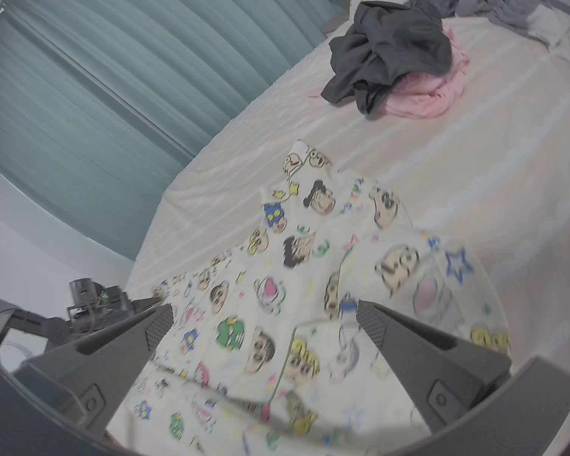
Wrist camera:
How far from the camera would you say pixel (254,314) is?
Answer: 24.5 cm
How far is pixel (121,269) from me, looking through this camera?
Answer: 178.0 cm
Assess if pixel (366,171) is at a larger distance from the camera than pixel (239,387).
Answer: yep
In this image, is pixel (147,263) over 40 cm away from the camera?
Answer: yep
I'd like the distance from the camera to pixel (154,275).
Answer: 57.8 cm
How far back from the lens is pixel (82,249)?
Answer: 144.4 cm
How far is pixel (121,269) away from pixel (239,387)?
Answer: 242.9 cm
